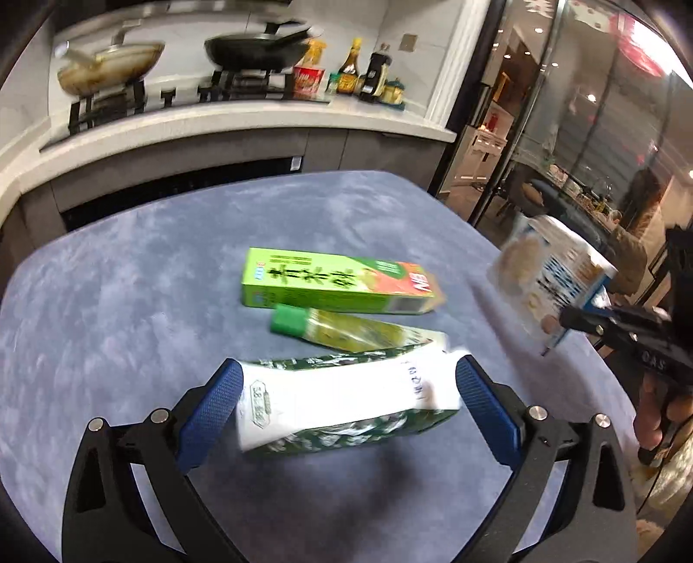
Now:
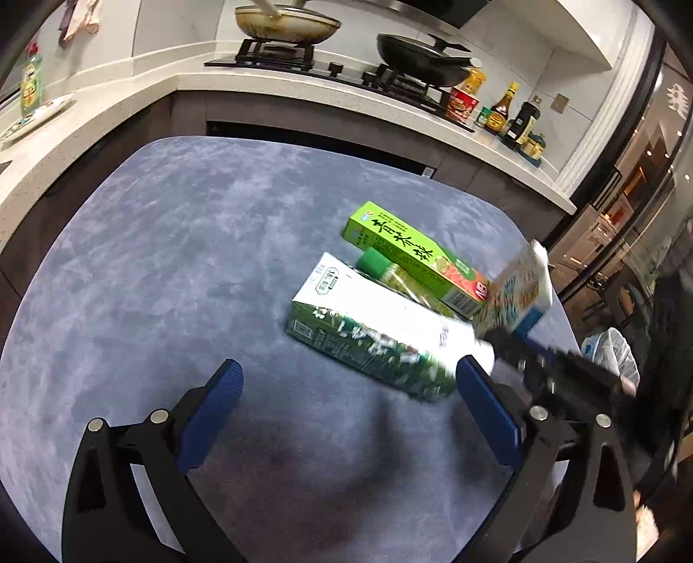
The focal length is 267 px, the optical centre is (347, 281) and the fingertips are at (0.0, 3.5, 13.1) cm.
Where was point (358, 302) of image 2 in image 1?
[308, 403]
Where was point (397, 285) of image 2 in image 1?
[328, 334]
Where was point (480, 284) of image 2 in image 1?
[416, 274]
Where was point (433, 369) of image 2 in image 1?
[424, 415]
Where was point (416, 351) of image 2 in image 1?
[400, 414]
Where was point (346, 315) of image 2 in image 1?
[305, 429]
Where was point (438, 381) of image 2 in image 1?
[430, 421]
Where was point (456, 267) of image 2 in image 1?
[382, 271]
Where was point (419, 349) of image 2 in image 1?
[401, 410]
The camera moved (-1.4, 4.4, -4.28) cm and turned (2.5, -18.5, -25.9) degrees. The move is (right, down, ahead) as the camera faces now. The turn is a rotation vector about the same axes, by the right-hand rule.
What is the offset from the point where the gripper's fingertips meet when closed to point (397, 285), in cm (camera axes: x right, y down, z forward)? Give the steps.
Same point in image 1: (328, 334)
Lens distortion: small
Without the rotation = (328, 334) rotated by (-2.5, 18.5, 25.9) degrees = (388, 352)
Shift in y = 352 - 285 = 67 px
Pixels from centre = 352 - 281 = 71 px
Depth = (focal length * move down - pixels from centre * move ahead) / shift = (267 * 4.4 - 71 * (-4.28)) / 67 = (1174.8 - (-303.88)) / 67 = 1478.68 / 67 = 22.1 cm
Right of the camera = (x - centre x) * depth / focal length = (397 - 347) * 22.1 / 267 = 4.1 cm
Down from the camera = (y - centre y) * depth / focal length = (285 - 281) * 22.1 / 267 = 0.3 cm
From the fingertips = (right, down, depth) - fingertips = (4.1, 0.3, 22.1) - (0.0, 3.5, 13.1) = (4.1, -3.2, 9.0) cm
Between the fingers? no
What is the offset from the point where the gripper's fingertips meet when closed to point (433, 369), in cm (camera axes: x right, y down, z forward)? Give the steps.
Same point in image 1: (424, 415)
Lens distortion: too large to triangulate
Depth: about 14.9 cm
Right of the camera: about 5.2 cm
Down from the camera: about 5.3 cm
From the fingertips = (right, down, depth) - fingertips = (5.2, 5.3, 14.9) - (0.0, 3.5, 13.1) = (5.2, 1.8, 1.8) cm
Between the fingers? no
